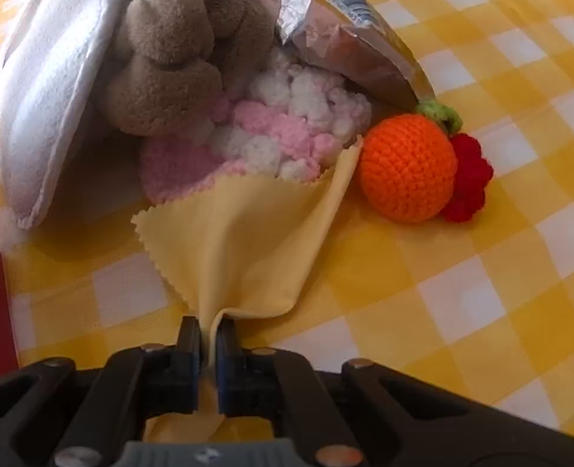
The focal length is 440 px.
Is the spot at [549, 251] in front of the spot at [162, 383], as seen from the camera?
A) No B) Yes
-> A) No
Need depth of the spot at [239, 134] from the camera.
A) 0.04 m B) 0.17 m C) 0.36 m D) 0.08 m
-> B) 0.17 m
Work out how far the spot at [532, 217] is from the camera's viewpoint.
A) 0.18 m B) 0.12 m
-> A) 0.18 m
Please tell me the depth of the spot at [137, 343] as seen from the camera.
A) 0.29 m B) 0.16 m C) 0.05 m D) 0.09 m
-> B) 0.16 m
